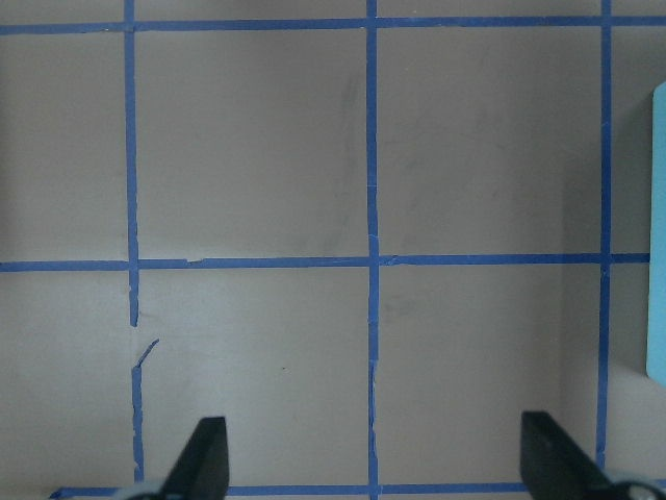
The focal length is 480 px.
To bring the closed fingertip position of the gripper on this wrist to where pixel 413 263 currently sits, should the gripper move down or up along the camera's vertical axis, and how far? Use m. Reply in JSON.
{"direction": "up", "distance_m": 0.044}

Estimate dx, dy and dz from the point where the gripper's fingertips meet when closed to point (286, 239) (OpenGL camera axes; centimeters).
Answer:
(-6.1, 6.9, -33.5)

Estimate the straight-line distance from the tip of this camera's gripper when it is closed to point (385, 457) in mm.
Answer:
384

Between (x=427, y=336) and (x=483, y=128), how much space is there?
220 mm

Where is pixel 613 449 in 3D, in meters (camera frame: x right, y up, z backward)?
(0.293, -0.210, -0.506)

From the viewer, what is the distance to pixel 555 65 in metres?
0.486

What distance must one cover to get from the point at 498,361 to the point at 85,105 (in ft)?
1.629

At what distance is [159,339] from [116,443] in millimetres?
121

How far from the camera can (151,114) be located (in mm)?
489

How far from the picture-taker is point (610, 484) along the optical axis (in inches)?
4.31

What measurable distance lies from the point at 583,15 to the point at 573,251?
23.8 cm

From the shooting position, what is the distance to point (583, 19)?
1.586 ft

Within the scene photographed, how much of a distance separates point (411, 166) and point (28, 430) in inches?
19.14

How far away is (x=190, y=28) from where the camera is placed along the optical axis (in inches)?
19.06

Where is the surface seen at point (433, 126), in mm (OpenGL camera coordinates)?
(99, 125, -489)

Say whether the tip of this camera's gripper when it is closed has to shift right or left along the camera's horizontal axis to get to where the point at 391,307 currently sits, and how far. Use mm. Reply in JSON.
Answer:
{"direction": "right", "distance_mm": 47}

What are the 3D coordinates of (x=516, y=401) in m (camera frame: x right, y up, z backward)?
(0.189, -0.158, -0.504)

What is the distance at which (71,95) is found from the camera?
487 mm

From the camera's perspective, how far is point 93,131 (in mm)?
490

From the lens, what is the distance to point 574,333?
500 mm

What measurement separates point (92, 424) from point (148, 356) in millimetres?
95

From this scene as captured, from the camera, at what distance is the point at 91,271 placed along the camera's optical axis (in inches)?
19.58
